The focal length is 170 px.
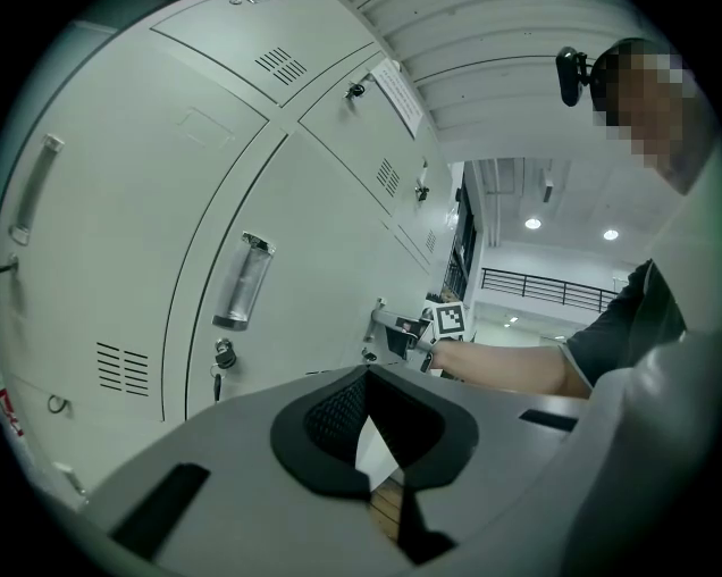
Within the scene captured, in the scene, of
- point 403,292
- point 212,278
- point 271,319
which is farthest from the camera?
point 403,292

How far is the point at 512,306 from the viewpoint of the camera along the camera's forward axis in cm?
479.4

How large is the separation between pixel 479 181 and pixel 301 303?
17.127ft

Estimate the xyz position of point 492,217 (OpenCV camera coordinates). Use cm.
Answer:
(422.5, -227.0, 449.0)

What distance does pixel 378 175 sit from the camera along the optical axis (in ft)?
1.030

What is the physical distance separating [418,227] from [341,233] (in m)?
0.292

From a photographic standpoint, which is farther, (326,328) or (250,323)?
(326,328)

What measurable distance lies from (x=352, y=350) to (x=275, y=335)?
179mm

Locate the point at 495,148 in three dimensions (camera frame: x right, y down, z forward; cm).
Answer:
(105.6, -109.6, 89.7)

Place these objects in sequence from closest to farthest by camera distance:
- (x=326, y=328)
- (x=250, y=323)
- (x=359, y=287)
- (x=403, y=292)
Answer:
(x=250, y=323), (x=326, y=328), (x=359, y=287), (x=403, y=292)

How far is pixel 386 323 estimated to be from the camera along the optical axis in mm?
343

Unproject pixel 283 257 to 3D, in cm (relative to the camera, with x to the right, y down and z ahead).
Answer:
(-10.2, -4.1, 21.1)

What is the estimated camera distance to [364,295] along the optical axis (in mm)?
350

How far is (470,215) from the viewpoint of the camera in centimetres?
458.8

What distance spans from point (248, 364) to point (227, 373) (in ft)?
0.097

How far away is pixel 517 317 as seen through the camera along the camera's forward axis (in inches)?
199.07

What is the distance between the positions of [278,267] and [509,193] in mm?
6081

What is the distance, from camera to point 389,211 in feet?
1.187

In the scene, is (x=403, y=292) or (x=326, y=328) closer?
(x=326, y=328)

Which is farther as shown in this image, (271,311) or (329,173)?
(329,173)

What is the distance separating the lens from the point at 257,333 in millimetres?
201

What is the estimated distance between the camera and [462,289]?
4705 mm

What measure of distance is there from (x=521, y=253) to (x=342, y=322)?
743.2cm
